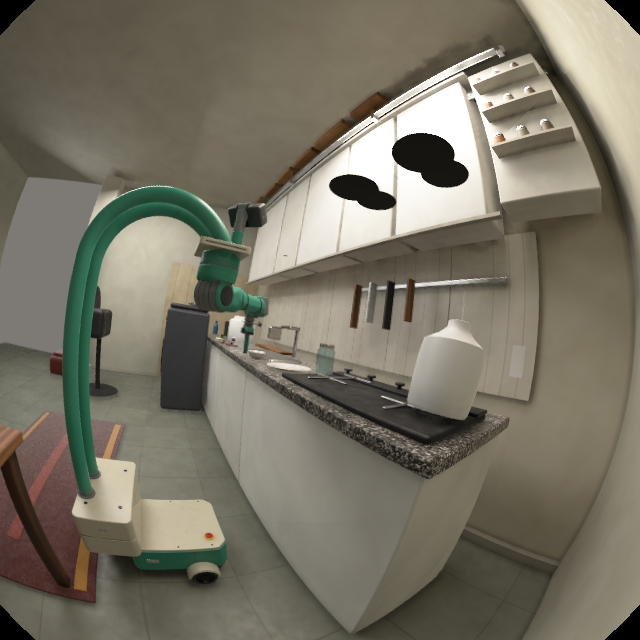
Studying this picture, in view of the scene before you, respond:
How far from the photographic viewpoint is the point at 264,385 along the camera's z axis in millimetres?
1291

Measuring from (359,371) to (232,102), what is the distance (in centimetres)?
279.5

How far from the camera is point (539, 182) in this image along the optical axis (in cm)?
72.9

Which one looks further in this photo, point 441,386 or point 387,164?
point 387,164

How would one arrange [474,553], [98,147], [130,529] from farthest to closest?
1. [98,147]
2. [474,553]
3. [130,529]

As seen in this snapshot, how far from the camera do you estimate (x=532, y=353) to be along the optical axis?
0.997 meters

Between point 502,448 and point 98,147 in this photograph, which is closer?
point 502,448

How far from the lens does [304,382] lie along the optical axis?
1041mm

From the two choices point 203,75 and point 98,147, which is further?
point 98,147

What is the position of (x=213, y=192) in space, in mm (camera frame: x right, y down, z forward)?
(-1752, -2098, 3643)

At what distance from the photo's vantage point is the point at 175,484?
4.241ft

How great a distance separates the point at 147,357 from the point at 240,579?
154.99 inches

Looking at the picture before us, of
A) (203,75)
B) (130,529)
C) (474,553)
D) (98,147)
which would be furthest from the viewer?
(98,147)

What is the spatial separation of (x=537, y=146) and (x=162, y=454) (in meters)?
3.083

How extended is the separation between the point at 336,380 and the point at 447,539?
854mm

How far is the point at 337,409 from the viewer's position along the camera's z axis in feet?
2.484

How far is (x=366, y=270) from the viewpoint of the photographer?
220.6 cm

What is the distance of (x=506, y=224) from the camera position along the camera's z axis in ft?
3.917

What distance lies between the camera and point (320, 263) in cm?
237.5

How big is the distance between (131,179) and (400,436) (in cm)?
486.3

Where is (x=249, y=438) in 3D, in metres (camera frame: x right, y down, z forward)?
(-0.425, 0.714, 1.404)

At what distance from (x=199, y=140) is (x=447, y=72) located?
266.5cm

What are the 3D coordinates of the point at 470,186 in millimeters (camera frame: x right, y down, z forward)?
(776, -688, 1050)
